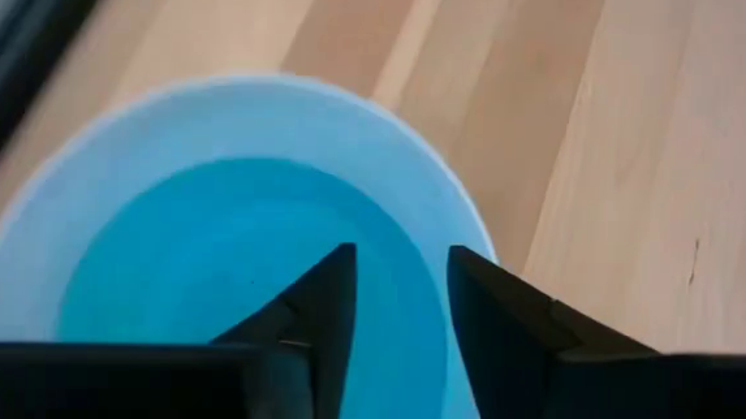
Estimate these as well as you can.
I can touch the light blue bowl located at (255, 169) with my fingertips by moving 52 millimeters left, 6 millimeters up and 62 millimeters forward.
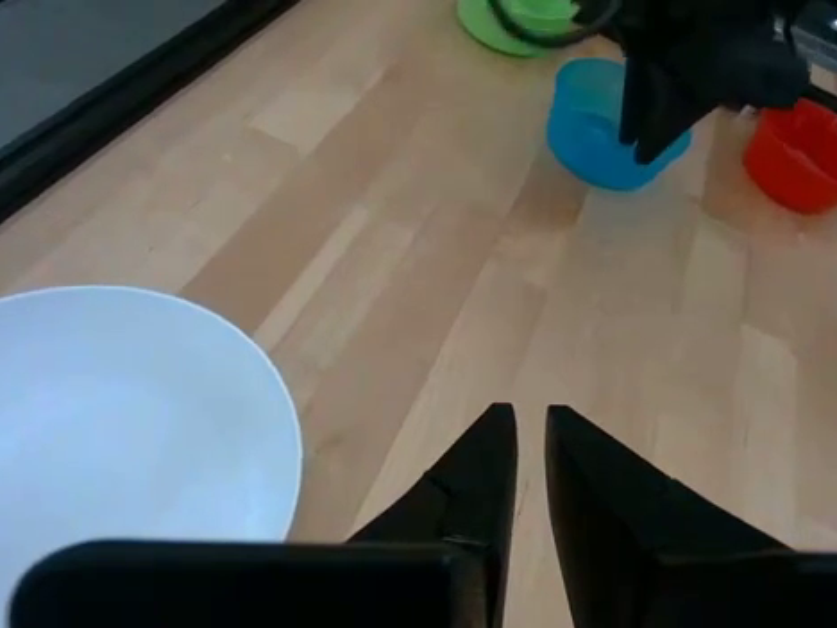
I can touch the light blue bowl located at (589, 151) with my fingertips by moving 79 millimeters right, 31 millimeters up and 375 millimeters forward.
